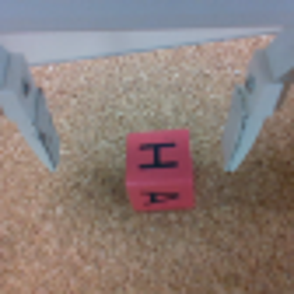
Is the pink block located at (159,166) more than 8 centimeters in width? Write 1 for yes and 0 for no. 0
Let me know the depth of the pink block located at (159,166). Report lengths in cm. About 19.4 centimeters.
